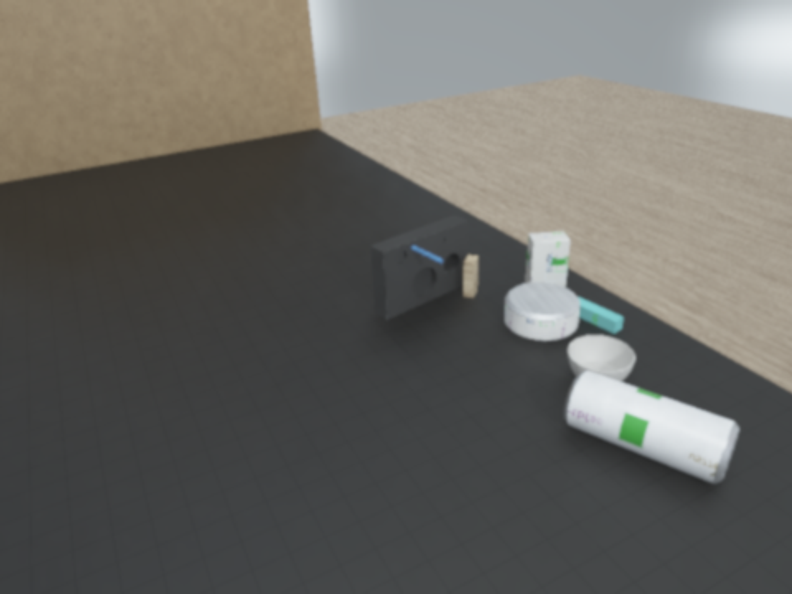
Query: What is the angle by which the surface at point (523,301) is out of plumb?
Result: around 89 deg
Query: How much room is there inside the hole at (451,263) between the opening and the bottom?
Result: around 0.6in
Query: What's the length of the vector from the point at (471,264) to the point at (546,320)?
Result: around 5.2in
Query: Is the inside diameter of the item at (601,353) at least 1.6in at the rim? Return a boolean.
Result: true
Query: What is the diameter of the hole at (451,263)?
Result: around 1.1in
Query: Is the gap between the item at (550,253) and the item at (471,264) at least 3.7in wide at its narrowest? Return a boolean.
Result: false
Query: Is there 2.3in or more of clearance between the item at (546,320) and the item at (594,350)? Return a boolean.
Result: false
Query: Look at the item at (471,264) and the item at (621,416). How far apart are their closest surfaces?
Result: around 9.2in
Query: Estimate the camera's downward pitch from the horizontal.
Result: around 30 deg
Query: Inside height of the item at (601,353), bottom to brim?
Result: around 1.0in
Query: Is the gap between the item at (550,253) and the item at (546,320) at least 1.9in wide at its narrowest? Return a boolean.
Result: false
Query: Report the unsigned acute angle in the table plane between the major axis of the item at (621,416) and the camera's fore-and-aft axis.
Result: around 51 deg
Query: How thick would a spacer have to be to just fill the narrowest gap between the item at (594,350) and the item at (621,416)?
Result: around 0.7in
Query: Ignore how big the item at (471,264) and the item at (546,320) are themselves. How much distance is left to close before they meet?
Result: around 2.2in
